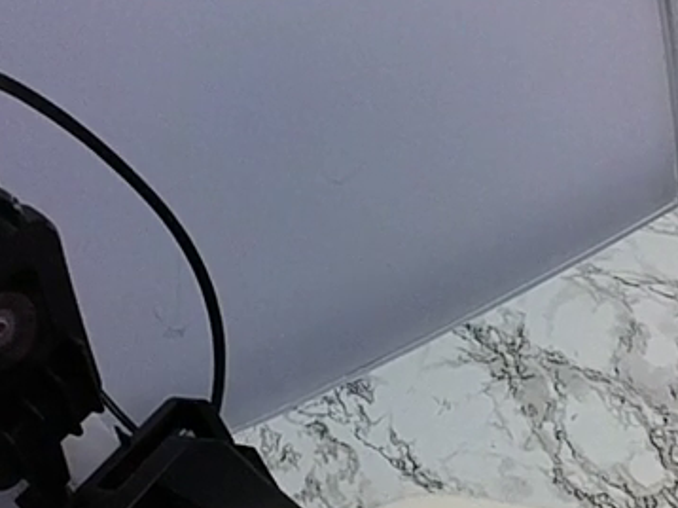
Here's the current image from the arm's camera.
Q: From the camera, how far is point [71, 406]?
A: Maybe 4.8 inches.
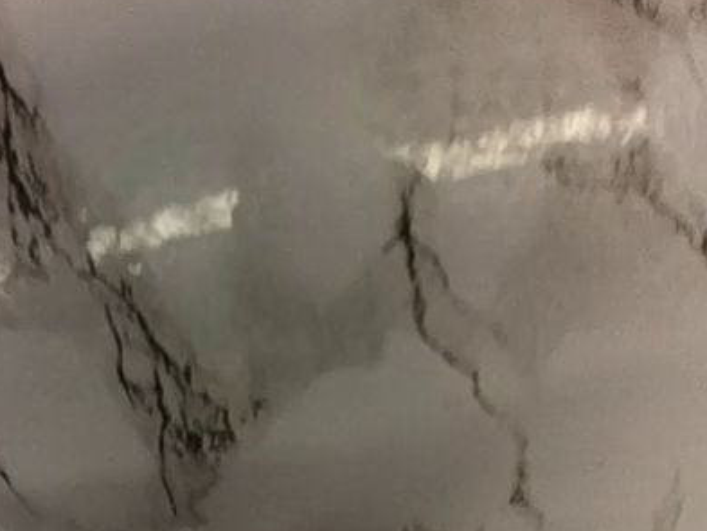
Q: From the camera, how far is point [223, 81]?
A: Maybe 2.9 inches.
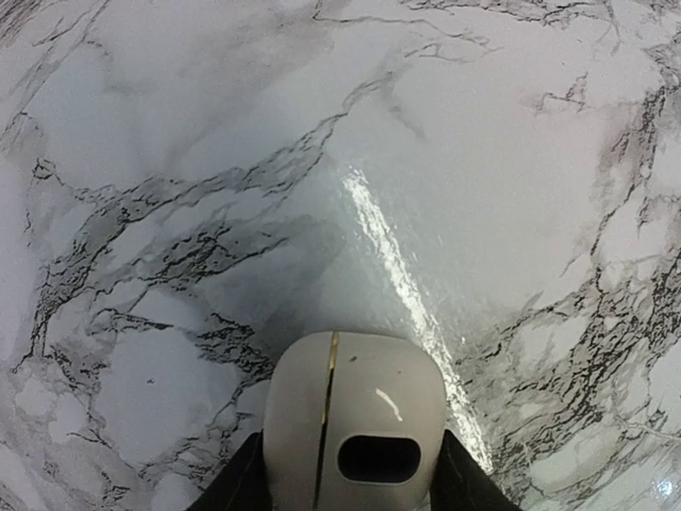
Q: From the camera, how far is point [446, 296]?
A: Maybe 3.9 inches.
